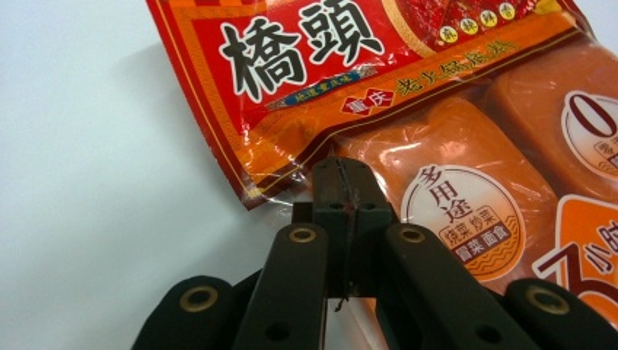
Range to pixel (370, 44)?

13.0 centimeters, roughly.

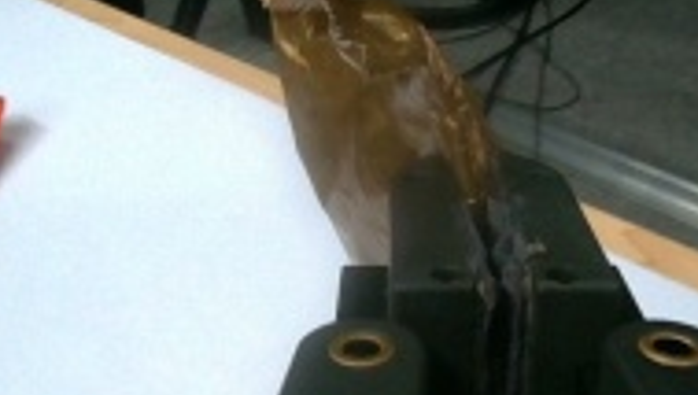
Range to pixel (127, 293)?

39.4 centimeters, roughly.

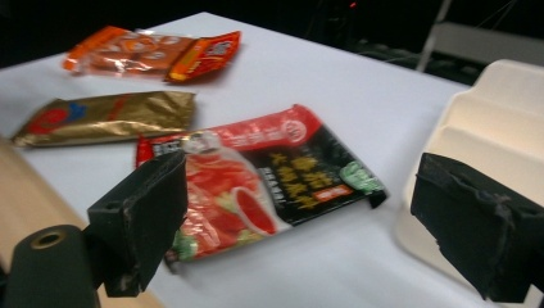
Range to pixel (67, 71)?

45.4 centimeters, roughly.

